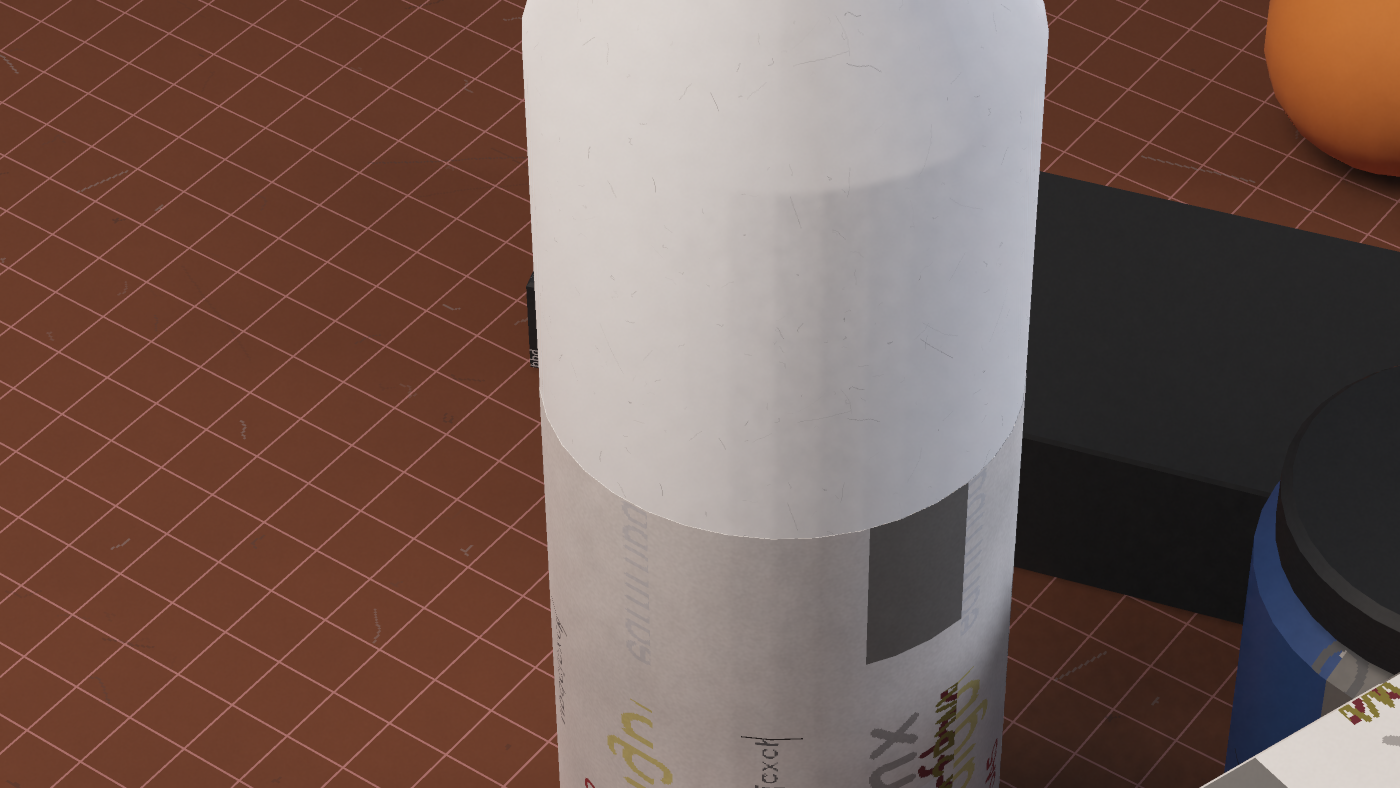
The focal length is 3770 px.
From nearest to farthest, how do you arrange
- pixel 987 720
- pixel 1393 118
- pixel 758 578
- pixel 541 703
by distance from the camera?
pixel 758 578
pixel 987 720
pixel 541 703
pixel 1393 118

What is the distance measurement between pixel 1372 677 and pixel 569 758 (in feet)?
0.51

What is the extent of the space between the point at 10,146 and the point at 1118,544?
0.32 metres

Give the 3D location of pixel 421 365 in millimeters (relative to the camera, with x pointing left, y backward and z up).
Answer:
(68, -915, 7)

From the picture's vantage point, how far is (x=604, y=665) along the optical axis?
0.69 m

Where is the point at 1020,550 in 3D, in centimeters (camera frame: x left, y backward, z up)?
(-7.3, -85.7, -3.6)

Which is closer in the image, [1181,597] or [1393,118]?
[1181,597]

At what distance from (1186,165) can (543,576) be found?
217mm

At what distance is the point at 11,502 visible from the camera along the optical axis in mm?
881

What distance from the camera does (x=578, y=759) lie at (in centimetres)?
72.4

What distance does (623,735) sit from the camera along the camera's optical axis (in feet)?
2.30

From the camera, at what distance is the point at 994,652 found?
27.80 inches

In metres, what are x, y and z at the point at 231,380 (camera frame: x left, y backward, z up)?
(0.113, -0.911, 0.003)

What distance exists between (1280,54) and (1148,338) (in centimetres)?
12.1

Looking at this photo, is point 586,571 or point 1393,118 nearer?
point 586,571

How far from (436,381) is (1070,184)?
15.9 centimetres

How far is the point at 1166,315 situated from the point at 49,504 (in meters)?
0.26

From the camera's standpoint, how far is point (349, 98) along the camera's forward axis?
99.2cm

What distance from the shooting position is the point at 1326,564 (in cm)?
69.0

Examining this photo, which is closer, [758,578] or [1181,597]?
[758,578]

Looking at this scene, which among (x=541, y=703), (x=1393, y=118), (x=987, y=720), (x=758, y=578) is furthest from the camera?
(x=1393, y=118)

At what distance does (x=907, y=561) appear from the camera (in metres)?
0.66

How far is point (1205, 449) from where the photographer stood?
0.83 metres
